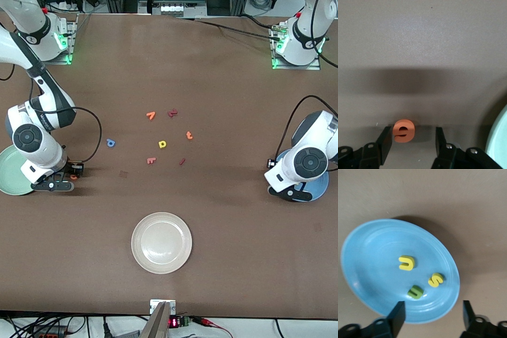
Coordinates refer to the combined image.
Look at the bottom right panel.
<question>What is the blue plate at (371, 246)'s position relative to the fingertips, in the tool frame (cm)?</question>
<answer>I can touch the blue plate at (371, 246) with my fingertips by moving 10.6cm left, 7.1cm up and 6.3cm forward.</answer>
